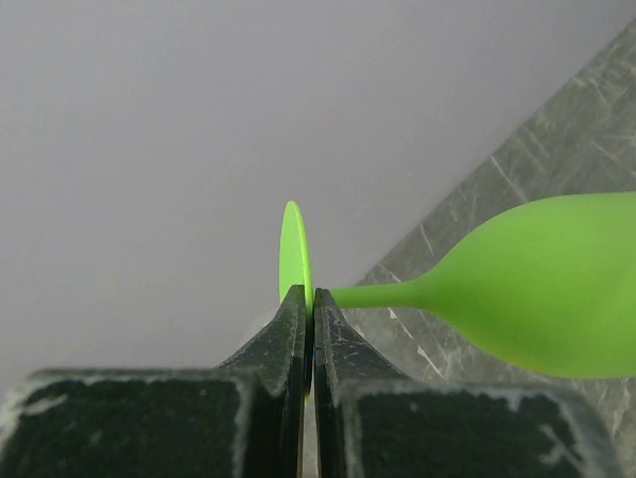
1. How far does the camera sit from point (148, 63)?
38.6 cm from the camera.
2. How far from the camera would you say point (113, 351) is?
Maybe 56.1 cm.
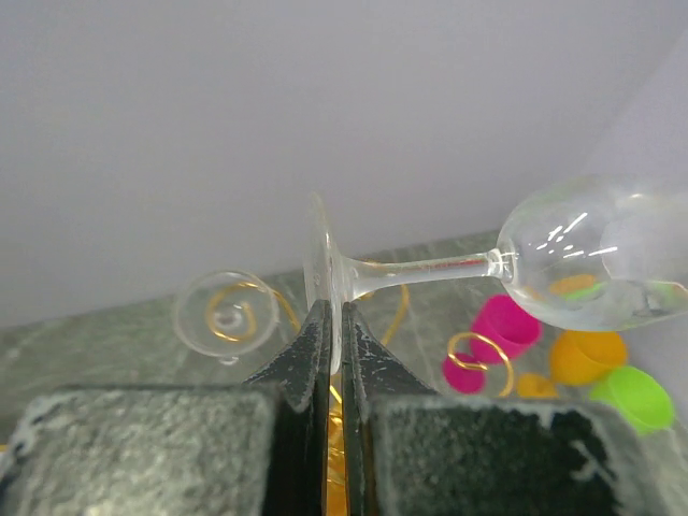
3. How far does the camera sit from point (325, 66)?
48.9 cm from the camera.
4. How far from the camera would you say point (657, 103) is?
Maybe 70.8 cm.
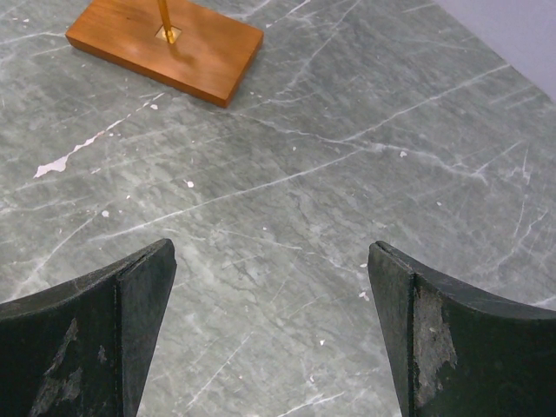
5. How far does the camera sit from point (496, 308)?
7.4 cm from the camera.
6. How far from the camera would you say point (116, 29) is?
Maybe 42.0 cm.
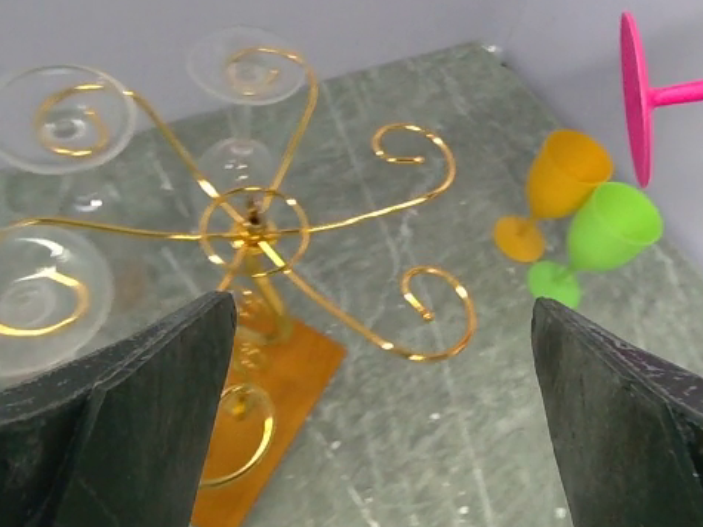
7. How far does the camera sit from point (382, 326)?
66.0 cm from the camera.
8. How far from the camera would you say point (629, 215) is?
Maybe 64.4 cm.
